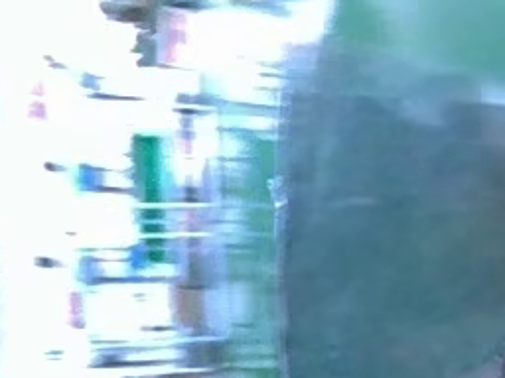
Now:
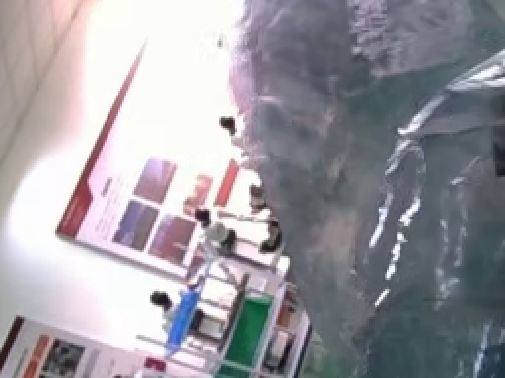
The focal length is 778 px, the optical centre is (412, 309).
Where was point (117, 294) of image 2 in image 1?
[7, 175]
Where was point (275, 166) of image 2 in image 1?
moved
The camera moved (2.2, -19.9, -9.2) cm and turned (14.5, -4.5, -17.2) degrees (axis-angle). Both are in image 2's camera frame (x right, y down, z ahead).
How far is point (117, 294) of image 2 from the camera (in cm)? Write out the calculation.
Match in image 1: (7, 175)
Lens distortion: too large to triangulate
Depth ≈ 681.3 cm
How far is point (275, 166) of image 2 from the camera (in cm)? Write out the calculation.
Match in image 1: it moved, so can't triangulate
Depth ≈ 17.2 cm
